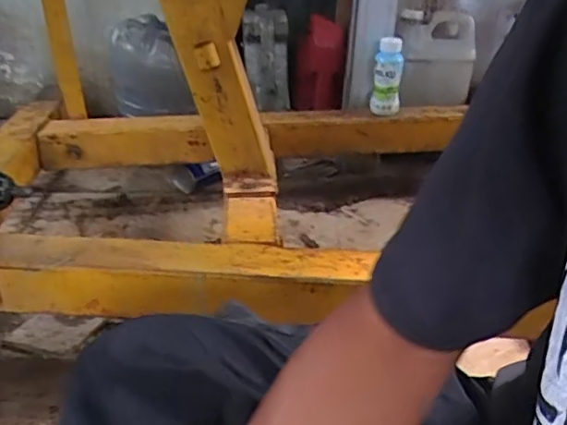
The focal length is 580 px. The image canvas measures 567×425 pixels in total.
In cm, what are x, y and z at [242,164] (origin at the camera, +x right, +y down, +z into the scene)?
(-6.0, -7.0, 85.9)

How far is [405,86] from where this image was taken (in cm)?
114.9

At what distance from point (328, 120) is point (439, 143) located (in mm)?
254

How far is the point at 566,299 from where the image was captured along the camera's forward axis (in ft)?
0.85

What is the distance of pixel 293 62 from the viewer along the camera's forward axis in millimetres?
1274

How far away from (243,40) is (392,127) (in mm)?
346

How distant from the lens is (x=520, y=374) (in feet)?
1.63

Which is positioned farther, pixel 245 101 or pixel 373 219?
pixel 373 219

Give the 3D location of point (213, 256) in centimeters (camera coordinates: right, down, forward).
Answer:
(-8.3, 5.2, 69.8)

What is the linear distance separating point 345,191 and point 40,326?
654 millimetres

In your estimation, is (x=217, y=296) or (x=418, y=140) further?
(x=418, y=140)

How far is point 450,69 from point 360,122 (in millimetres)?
258

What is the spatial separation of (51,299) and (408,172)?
84.5 centimetres

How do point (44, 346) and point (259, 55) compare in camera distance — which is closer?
point (44, 346)

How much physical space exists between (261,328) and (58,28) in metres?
0.61

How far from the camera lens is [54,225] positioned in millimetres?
1066

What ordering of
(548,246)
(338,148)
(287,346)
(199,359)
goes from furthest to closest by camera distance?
(338,148), (287,346), (199,359), (548,246)

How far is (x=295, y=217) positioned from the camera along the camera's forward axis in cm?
111.7

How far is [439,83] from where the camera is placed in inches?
46.89

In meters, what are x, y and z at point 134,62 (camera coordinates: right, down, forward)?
(-0.288, -0.290, 1.128)

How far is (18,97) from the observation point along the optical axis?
56.76 inches

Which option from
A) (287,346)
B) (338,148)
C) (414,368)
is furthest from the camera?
(338,148)

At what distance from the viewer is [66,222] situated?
42.61 inches
